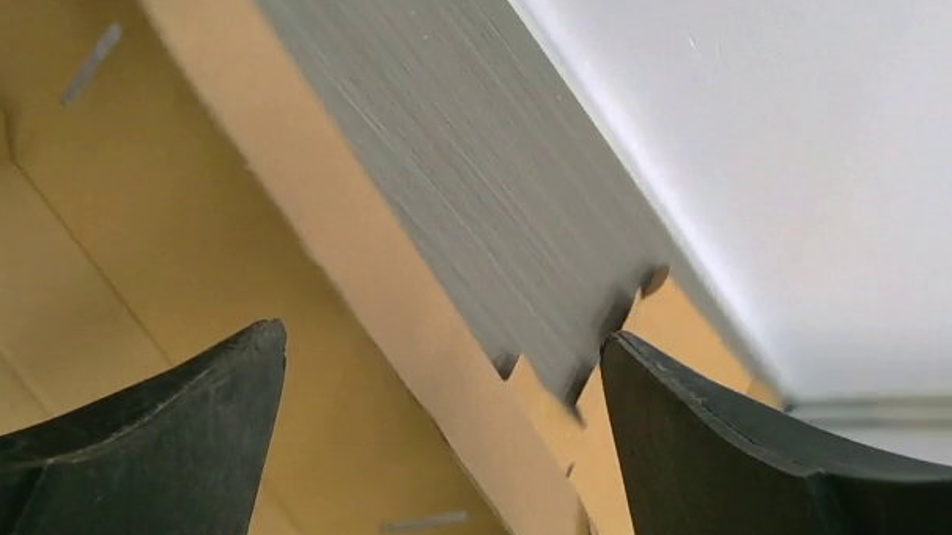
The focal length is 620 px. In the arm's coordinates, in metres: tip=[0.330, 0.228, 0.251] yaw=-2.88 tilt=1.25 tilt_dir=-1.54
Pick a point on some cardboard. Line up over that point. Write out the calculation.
Cardboard: at (115, 238)
Where the gripper would land: (200, 402)
Gap right in the picture ≈ -0.056 m
Gap up in the picture ≈ 0.073 m
Picture right, in the arm's axes = (cos(yaw), sin(yaw)) = (cos(-2.88), sin(-2.88)) = (-0.966, -0.259)
Picture up, in the arm's axes = (-sin(yaw), cos(yaw)) = (0.259, -0.966)
Move = gap right × picture right + gap up × picture up = -0.056 × (-0.966, -0.259) + 0.073 × (0.259, -0.966) = (0.073, -0.056) m
New position = tip + move = (0.330, 0.228) + (0.073, -0.056) = (0.403, 0.172) m
Length of the move = √(0.073² + (-0.056)²) = 0.092 m
Already lined up (within 0.02 m)? 0.092 ≥ 0.02, so no
